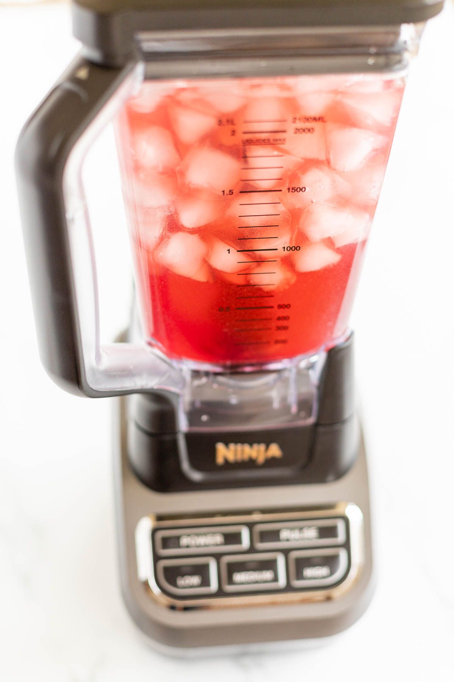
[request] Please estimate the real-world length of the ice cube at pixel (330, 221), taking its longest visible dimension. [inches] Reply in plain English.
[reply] 1.7 inches or so.
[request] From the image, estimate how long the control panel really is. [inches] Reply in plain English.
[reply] 6.1 inches or so.
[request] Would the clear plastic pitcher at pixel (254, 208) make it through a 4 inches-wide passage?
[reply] no
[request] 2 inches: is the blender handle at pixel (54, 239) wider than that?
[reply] no
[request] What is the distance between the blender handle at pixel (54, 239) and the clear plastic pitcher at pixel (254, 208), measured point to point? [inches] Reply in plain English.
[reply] Estimated: 5.0 inches.
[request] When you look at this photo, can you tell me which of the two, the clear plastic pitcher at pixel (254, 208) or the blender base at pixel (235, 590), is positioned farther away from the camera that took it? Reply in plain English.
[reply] The blender base, I'd say.
